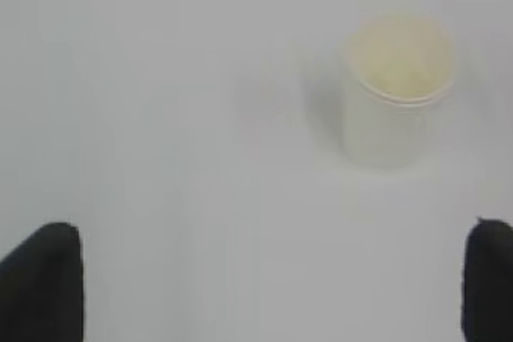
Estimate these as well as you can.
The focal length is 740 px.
The true width of the paper cup @ column 400, row 59 is 6cm.
The length of the paper cup @ column 400, row 59 is about 10cm.
